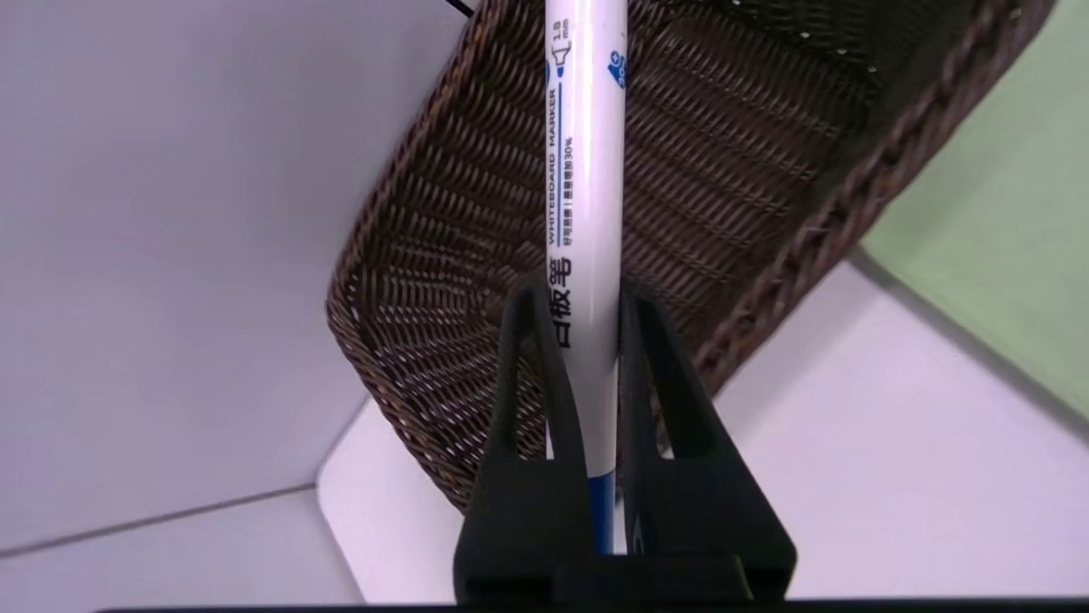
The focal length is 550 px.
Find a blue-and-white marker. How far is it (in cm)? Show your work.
Pixel: (584, 322)
Edges: (549, 276), (619, 276)
Apparent span = 619 - 549 = 70 px
True span ≈ 1.6 cm
Distance from the camera = focal length * true span / apparent span = 550 * 1.6 / 70 = 12.6 cm
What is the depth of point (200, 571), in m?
0.39
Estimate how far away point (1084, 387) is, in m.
0.21
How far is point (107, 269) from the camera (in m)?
0.25
